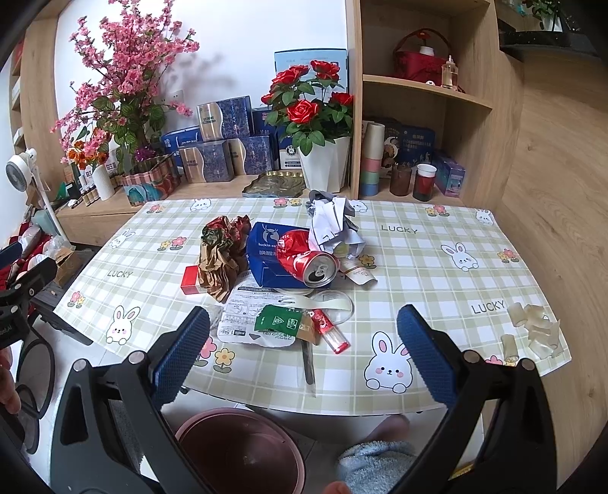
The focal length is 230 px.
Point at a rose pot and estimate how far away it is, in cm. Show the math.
Position in the image: (323, 167)
Endpoints: (303, 173), (346, 163)
Size in pixels = sqrt((346 - 303)^2 + (173 - 163)^2) = 44 px
Real size ≈ 13.7 cm
Depth = focal length * real size / size in pixels = 230 * 13.7 / 44 = 71.6 cm
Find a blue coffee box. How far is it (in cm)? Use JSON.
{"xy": [266, 258], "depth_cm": 35.7}
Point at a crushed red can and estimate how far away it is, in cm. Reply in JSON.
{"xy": [306, 260], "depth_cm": 31.2}
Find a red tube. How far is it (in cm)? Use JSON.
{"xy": [331, 331], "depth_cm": 32.8}
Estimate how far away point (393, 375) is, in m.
0.269
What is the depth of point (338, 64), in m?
0.665
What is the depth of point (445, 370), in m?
0.063
